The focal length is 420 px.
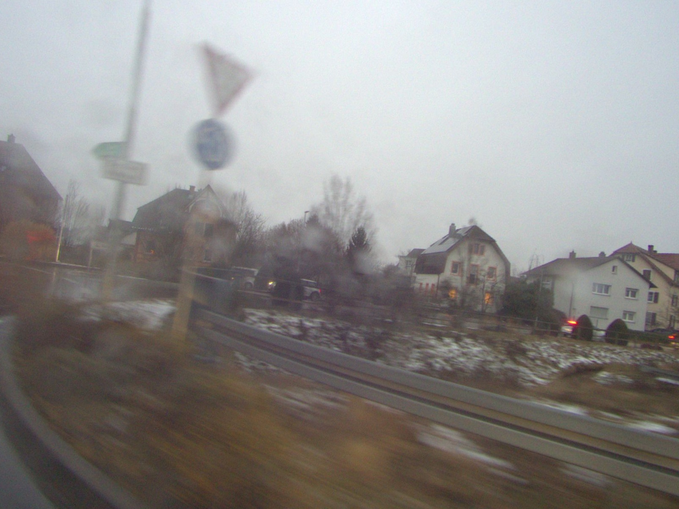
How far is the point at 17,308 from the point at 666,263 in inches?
3204

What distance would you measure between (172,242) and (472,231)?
21.9 metres

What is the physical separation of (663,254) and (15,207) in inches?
3256

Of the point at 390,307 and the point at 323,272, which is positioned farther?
the point at 323,272

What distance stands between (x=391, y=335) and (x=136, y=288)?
16.3 metres

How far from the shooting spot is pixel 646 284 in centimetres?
5464

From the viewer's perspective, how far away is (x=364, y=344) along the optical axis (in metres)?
8.51

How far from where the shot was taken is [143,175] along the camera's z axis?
19.7ft

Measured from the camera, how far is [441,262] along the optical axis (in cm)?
5154

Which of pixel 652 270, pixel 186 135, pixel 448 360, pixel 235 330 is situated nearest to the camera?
pixel 186 135

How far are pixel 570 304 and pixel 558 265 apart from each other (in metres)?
8.73

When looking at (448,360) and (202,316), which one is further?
(448,360)

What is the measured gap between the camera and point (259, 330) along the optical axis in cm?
1258

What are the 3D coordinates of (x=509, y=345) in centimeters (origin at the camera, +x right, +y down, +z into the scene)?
(806, 419, 2019)

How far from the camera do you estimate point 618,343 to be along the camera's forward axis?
108ft

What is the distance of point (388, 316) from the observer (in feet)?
27.0

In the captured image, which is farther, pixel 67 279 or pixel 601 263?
pixel 601 263

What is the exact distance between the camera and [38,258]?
75.3ft

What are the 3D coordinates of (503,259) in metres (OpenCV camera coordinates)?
(19.83, 0.62, 51.63)

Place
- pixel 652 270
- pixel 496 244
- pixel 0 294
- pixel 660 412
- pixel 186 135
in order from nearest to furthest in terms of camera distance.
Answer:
pixel 186 135, pixel 660 412, pixel 0 294, pixel 496 244, pixel 652 270

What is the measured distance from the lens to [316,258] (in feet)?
56.2

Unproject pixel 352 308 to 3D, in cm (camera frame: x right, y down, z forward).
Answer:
(25, 103, 827)

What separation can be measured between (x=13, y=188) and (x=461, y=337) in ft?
98.5
